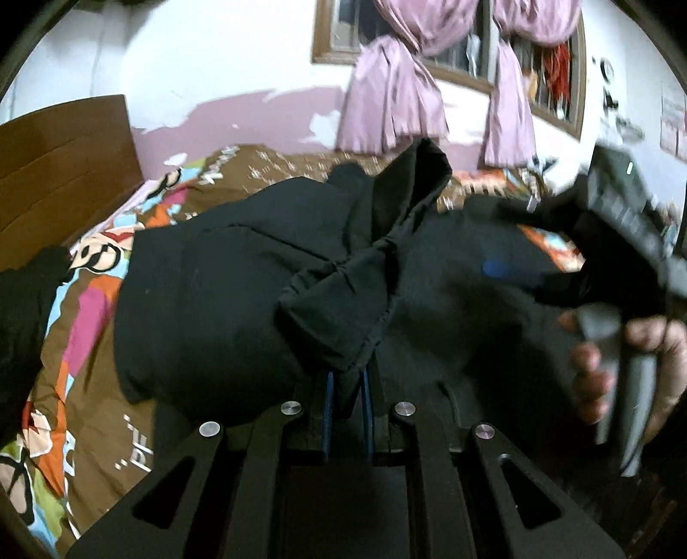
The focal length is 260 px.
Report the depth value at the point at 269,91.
33.4 inches.

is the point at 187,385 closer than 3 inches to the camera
No.

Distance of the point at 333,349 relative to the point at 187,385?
3.9 inches.

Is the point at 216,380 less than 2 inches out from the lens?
No.

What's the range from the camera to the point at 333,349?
4.0 inches.

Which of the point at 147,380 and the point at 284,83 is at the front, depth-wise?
The point at 147,380.

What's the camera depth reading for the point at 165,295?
7.1 inches.

